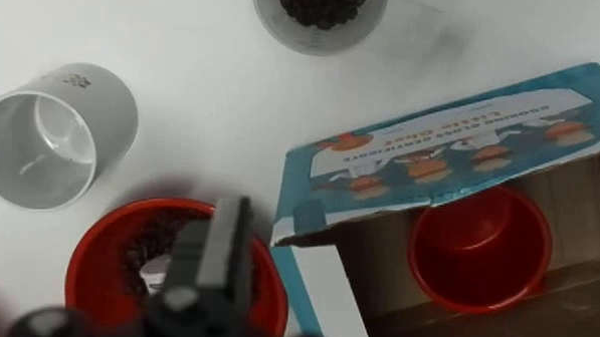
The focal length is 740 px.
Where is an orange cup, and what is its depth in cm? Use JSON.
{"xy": [481, 252], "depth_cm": 56.6}
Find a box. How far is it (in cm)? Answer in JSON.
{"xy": [461, 157], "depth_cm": 43.7}
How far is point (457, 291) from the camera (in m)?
0.543
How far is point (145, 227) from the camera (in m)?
0.579
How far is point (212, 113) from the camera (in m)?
0.568
